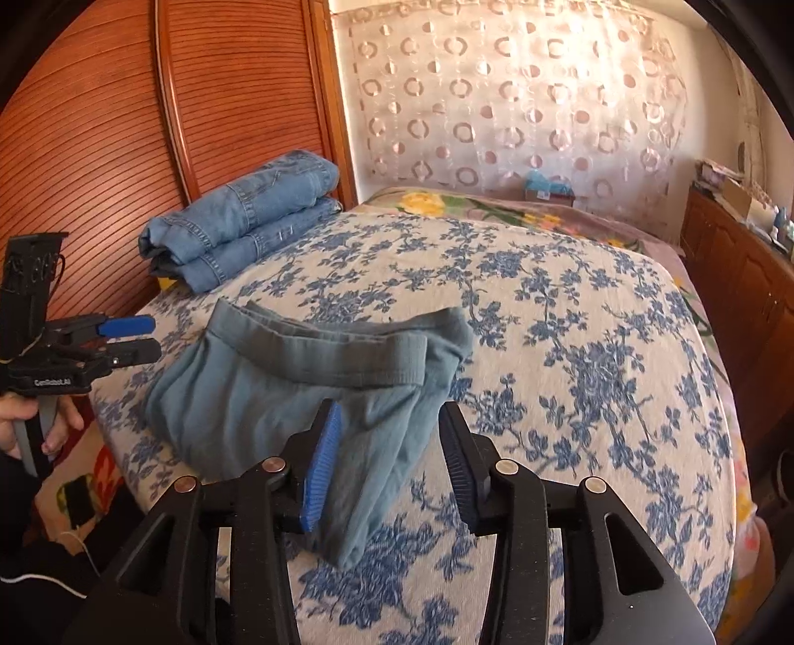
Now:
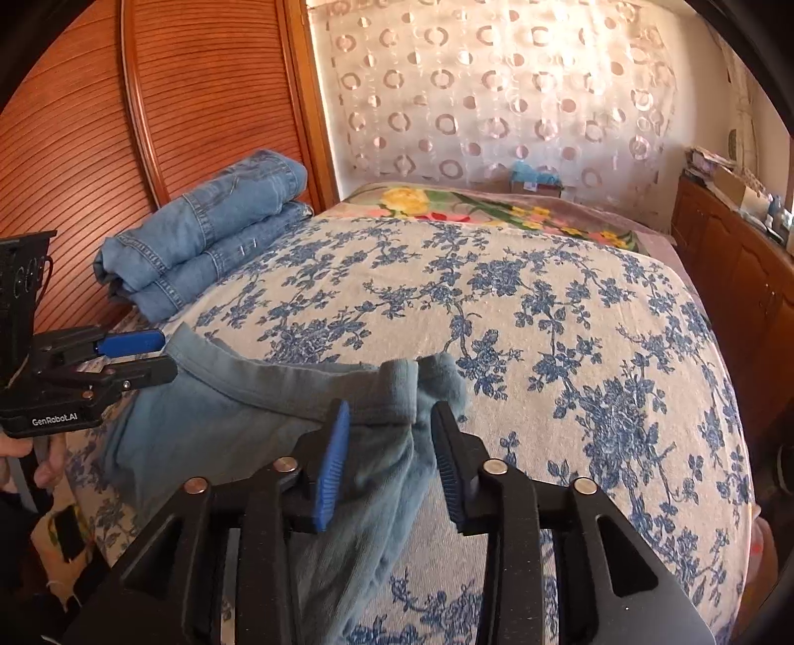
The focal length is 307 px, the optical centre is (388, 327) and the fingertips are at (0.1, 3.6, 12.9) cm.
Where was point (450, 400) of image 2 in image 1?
[460, 343]
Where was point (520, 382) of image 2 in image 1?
[517, 339]
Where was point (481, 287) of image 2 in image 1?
[488, 270]
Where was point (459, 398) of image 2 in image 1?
[467, 341]
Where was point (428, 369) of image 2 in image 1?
[443, 317]
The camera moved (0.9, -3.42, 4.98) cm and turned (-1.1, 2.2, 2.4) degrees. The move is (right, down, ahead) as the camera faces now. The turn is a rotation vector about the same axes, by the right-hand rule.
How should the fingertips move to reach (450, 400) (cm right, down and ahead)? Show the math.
Match in image 1: (460, 343)
Lens distortion: small
With the camera's turn undone = (460, 343) rotated by (1.1, -2.2, -2.4) degrees = (448, 334)
Parallax in y = 334 − 400 = -66 px
Pixels from centre = 334 − 327 = 7 px
Depth = (focal length × move down − pixels from centre × move ahead) / parallax = (307 × (-3.42) − 7 × 4.98) / (-66) = (-1049.94 − 34.86) / (-66) = -1084.8 / (-66) = 16.4 cm
Right of the camera = (x − centre x) × depth / focal length = (450 − 388) × 16.4 / 307 = 3.3 cm
Down from the camera = (y − centre y) × depth / focal length = (400 − 327) × 16.4 / 307 = 3.9 cm
From the fingertips = (right, down, depth) − fingertips = (3.3, 3.9, 16.4) − (0.1, 3.6, 12.9) = (3.2, 0.3, 3.5) cm
Is that point where the fingertips would close? no
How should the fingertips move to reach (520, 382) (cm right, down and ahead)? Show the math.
Match in image 1: (517, 339)
Lens distortion: too large to triangulate
Depth by eye ≈ 18.0 cm
Right of the camera ≈ 8.4 cm
Down from the camera ≈ 3.5 cm
From the fingertips = (right, down, depth) − fingertips = (8.4, 3.5, 18.0) − (0.1, 3.6, 12.9) = (8.3, -0.1, 5.1) cm
Is that point where the fingertips would close? no
